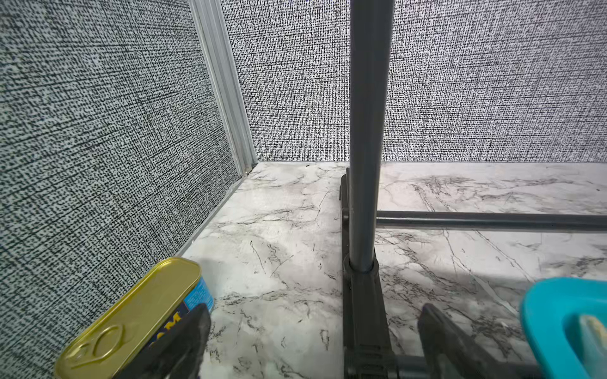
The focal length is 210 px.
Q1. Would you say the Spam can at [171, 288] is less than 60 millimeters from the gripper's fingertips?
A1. No

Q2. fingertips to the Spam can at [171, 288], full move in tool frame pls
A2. Left: 116 millimeters, then down: 58 millimeters, then forward: 61 millimeters

